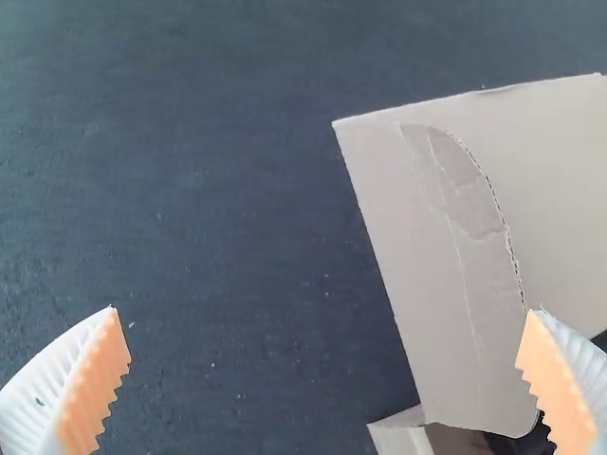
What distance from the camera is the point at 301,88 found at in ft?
1.119

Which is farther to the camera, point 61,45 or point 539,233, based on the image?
point 61,45

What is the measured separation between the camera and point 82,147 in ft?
1.003

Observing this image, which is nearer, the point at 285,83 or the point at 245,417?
the point at 245,417

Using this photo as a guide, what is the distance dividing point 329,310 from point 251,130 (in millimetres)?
124

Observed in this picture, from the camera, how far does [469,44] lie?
37.9cm

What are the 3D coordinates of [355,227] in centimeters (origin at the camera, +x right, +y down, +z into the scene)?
(1.7, -0.5, 31.2)

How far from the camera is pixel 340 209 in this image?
0.315 meters

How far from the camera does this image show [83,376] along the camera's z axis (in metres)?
0.098

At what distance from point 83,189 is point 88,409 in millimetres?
233

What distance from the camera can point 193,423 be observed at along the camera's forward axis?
260 mm

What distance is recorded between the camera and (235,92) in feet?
1.095

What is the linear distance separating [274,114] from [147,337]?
0.162 metres

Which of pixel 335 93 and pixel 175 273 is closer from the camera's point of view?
pixel 175 273

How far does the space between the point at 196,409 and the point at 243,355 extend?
41 millimetres

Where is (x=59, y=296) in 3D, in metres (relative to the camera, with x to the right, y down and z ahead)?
(-0.159, 0.035, 0.272)

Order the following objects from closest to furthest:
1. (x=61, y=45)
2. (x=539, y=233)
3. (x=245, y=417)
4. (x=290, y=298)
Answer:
(x=539, y=233) < (x=245, y=417) < (x=290, y=298) < (x=61, y=45)

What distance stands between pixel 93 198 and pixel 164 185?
0.048 metres

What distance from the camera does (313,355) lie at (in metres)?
0.283

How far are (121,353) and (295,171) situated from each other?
8.35 inches

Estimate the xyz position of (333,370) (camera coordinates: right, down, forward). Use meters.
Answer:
(0.003, 0.073, 0.281)

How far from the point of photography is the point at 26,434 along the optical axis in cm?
7.7

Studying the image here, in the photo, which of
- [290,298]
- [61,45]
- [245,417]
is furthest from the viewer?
[61,45]
